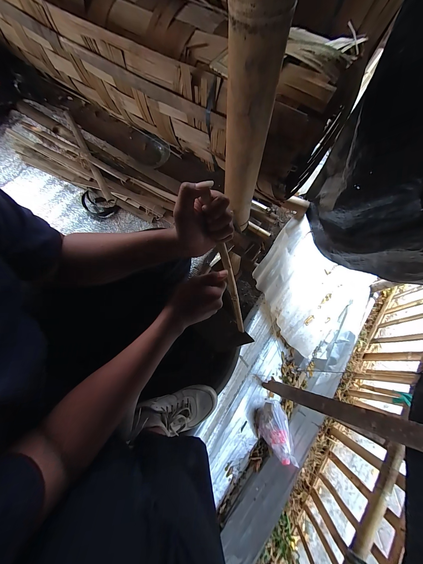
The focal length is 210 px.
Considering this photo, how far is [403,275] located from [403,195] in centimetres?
37.3

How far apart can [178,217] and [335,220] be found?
31.07 inches

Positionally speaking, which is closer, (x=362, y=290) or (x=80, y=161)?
(x=80, y=161)

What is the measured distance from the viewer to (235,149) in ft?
1.384

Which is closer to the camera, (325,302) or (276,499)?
(276,499)

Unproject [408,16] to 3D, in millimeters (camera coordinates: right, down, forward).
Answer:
(393, -529, 419)

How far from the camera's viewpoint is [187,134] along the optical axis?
1.862 ft

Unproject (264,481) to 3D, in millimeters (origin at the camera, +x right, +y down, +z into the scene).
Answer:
(227, 850, 893)

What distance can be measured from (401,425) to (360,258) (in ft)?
1.789

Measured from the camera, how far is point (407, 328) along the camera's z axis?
46.93 inches

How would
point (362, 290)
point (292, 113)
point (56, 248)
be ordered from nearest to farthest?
point (56, 248) → point (292, 113) → point (362, 290)

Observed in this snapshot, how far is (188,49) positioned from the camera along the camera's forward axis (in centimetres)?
47.4

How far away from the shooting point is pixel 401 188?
0.509 metres

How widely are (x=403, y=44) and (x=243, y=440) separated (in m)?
1.350

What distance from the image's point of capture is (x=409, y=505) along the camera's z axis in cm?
45.6

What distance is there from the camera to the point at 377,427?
0.517 metres

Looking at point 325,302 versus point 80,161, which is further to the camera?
point 325,302

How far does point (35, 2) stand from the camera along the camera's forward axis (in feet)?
1.639

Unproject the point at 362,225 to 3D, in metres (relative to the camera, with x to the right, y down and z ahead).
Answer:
(0.535, -0.201, 0.741)

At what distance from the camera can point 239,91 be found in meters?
0.329

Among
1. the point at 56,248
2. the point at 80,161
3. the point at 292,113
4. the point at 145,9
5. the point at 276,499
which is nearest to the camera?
the point at 56,248

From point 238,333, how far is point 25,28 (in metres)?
1.055

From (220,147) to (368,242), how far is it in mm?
610
